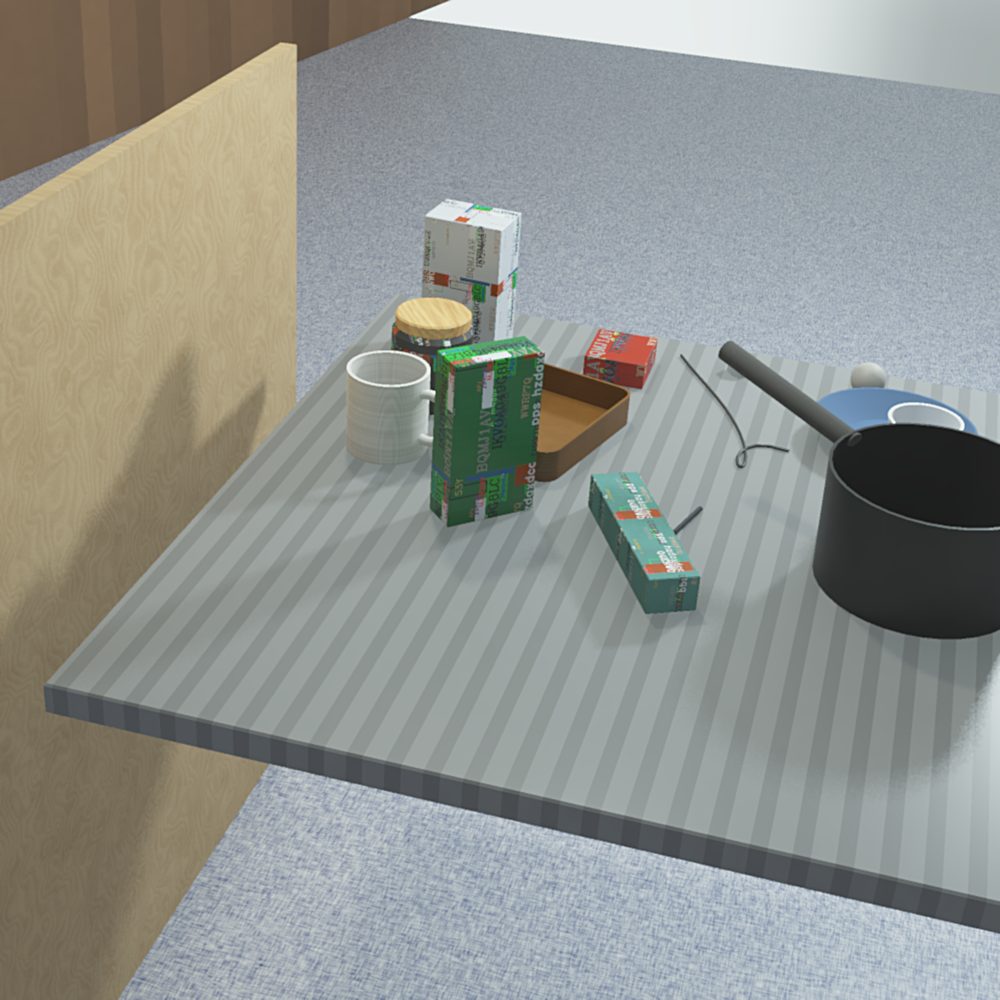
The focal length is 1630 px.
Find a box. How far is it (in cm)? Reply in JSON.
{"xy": [474, 263], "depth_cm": 181.9}
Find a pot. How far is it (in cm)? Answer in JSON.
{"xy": [888, 547], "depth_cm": 141.6}
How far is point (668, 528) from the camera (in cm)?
151.1
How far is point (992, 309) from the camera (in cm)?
403.8
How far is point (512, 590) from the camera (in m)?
1.471
